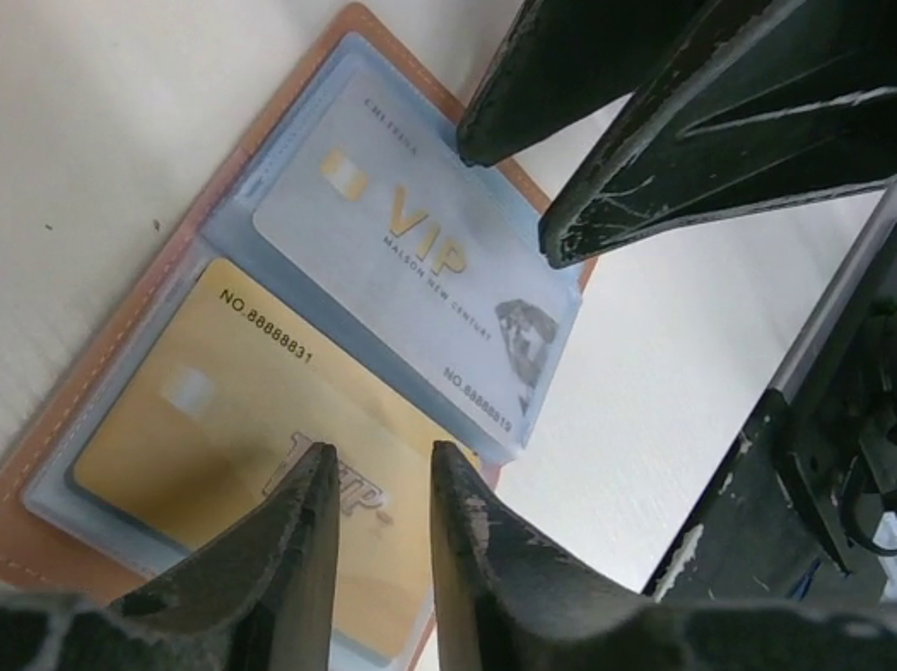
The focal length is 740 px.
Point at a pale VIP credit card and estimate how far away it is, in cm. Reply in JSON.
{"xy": [378, 215], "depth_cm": 18.1}
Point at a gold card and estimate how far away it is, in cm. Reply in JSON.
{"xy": [246, 390], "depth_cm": 15.6}
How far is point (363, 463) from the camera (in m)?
0.170
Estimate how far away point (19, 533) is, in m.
0.132
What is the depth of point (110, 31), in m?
0.155
